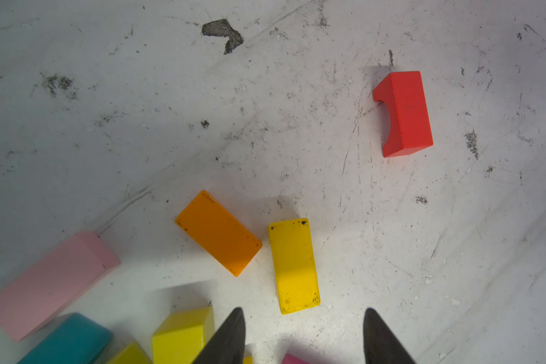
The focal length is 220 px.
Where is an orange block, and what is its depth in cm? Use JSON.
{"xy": [207, 221], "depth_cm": 15.9}
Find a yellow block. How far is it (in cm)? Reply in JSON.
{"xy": [289, 234], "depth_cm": 15.7}
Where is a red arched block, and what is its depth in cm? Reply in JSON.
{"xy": [399, 89], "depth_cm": 18.2}
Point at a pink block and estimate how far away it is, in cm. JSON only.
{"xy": [71, 268], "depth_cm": 14.0}
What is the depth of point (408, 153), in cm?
20.9
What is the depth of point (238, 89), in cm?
18.4
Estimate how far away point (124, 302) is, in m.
0.158
